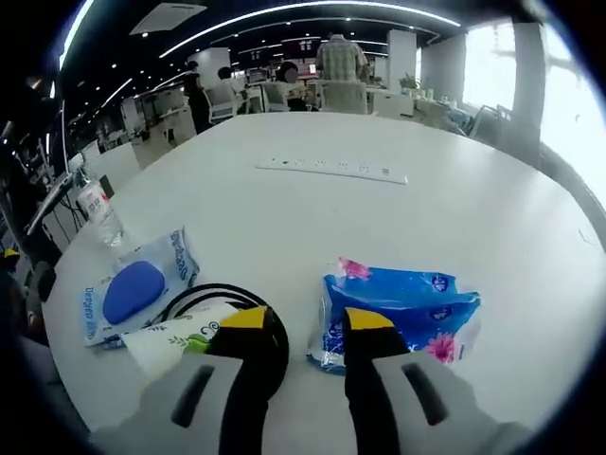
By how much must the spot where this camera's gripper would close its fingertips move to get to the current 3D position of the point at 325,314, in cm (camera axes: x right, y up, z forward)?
(0.3, -1.1, 0.9)

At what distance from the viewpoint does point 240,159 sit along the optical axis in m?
0.43

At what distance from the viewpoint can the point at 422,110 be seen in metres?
2.63

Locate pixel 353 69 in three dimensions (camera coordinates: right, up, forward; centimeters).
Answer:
(55.5, 180.0, 177.8)

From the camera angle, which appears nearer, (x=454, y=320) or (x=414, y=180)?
(x=454, y=320)

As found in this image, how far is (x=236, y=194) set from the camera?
0.32 metres

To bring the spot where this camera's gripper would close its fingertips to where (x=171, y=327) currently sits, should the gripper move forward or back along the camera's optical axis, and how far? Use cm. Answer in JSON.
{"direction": "back", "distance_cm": 4.4}

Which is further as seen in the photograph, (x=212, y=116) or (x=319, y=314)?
(x=212, y=116)

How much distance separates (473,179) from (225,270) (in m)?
0.53

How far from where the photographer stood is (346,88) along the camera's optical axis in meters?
1.49

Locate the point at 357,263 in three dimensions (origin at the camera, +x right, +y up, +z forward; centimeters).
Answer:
(5.4, -4.1, 20.3)

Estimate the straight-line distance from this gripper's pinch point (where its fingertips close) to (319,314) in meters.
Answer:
0.04

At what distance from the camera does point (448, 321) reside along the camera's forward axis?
0.12 m

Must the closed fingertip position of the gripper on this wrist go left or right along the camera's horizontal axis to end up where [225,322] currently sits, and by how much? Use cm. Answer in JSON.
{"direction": "left", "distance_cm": 5.0}

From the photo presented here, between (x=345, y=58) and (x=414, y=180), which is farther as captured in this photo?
(x=345, y=58)

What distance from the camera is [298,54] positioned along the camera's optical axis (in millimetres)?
2208

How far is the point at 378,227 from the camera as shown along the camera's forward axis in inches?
9.61

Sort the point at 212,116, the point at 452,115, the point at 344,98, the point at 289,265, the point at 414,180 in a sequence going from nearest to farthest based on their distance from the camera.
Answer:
the point at 289,265, the point at 414,180, the point at 344,98, the point at 452,115, the point at 212,116

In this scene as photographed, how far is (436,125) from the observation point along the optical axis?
2.28m

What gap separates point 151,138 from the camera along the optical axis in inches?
144.62

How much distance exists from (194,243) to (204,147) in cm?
44.5

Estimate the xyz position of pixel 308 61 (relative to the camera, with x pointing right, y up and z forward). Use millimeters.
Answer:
(31, 2424, 2255)

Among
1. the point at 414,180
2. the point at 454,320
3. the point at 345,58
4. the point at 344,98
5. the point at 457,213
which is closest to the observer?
the point at 454,320

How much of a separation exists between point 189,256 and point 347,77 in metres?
2.51

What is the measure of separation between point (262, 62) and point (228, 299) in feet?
11.93

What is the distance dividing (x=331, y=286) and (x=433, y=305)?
0.08 metres

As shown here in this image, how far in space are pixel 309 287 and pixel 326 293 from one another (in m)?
0.05
